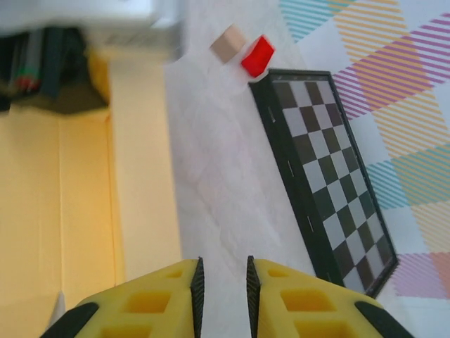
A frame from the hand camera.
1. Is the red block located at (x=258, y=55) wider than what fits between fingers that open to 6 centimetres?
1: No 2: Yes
1
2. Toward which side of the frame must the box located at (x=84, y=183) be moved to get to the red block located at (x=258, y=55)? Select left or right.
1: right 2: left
1
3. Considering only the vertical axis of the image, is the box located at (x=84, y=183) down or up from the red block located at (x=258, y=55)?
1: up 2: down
2
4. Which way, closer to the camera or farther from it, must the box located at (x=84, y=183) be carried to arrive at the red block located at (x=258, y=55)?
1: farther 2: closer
1
